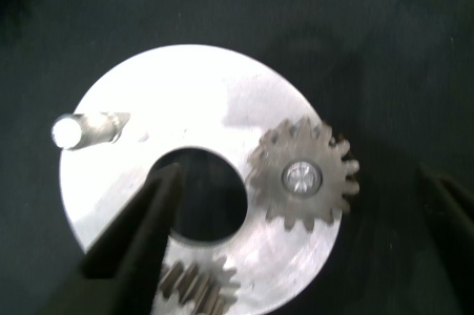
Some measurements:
To centre the bare pin by extending the frame, which side should I extend, right or left?
=> Left.
Cutting the print down the middle and keeping only the left piece, would you still have most of the bare pin?
=> Yes.
